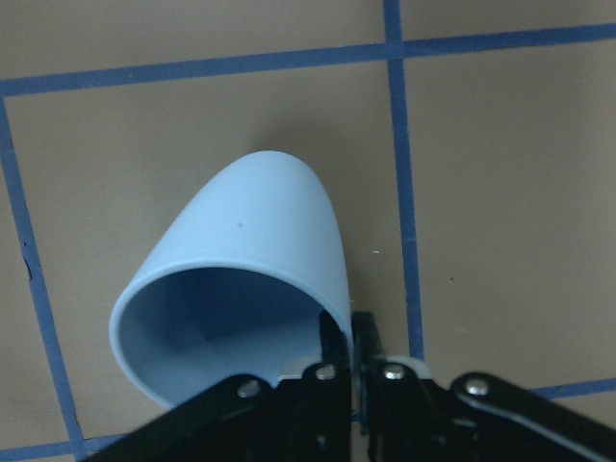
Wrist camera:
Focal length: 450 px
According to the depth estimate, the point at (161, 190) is 27.6 cm from the camera.
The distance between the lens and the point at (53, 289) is 28.5 cm.
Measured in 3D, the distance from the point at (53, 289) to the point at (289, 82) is 19.7 cm.
